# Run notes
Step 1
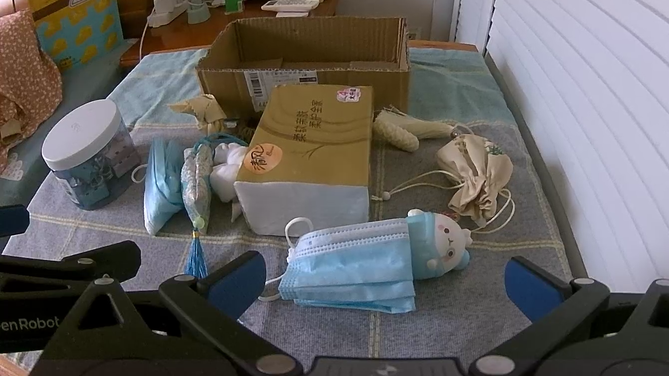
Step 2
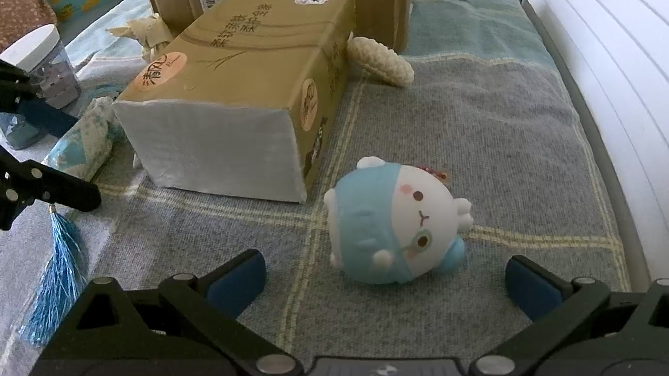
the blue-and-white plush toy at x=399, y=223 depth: 0.125 m
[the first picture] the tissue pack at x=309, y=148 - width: 0.094 m
